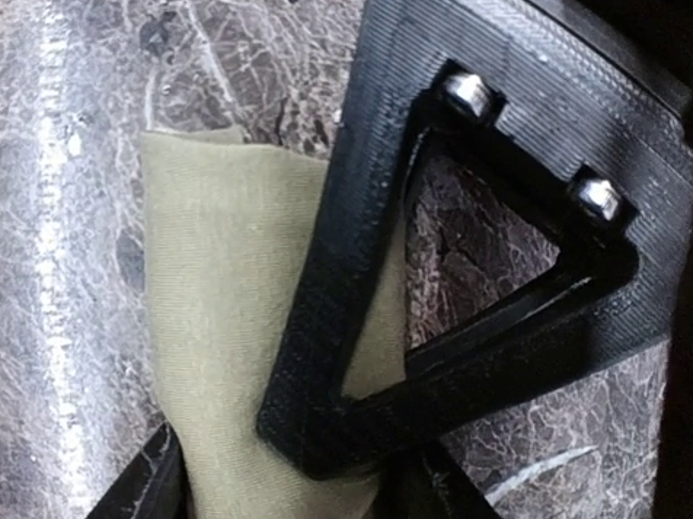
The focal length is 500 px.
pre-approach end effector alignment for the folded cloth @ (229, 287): 1.1 cm to the left, 3.9 cm up
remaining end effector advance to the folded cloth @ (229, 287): 0.9 cm
